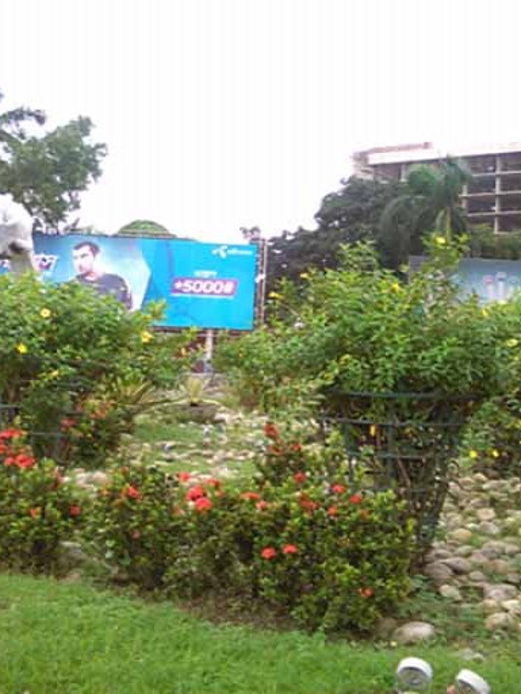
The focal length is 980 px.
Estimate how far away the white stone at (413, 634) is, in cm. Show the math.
Opposite edges: (392, 634), (435, 631)
Physical size ≈ 15.8 cm
Apparent size = sqrt((435 - 392)^2 + (634 - 631)^2) = 43 px
Depth = focal length * physical size / apparent size = 980 * 15.8 / 43 = 360.1 cm
